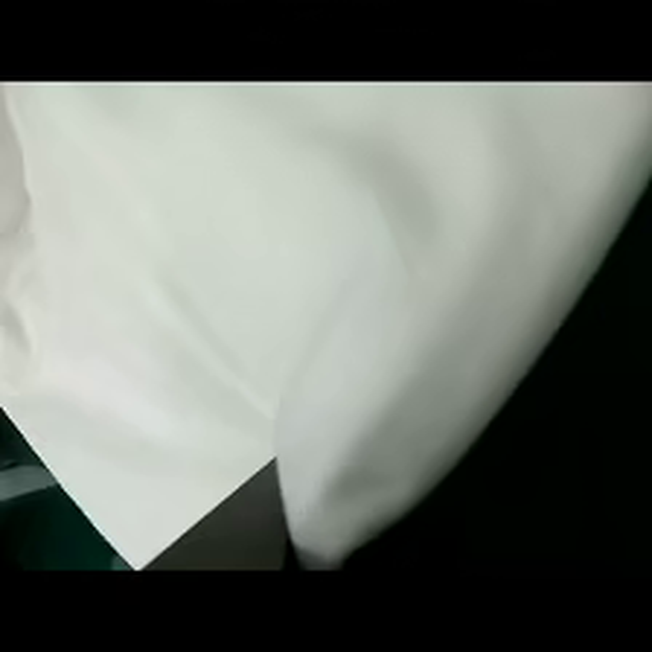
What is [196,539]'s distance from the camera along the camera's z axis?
0.372 feet
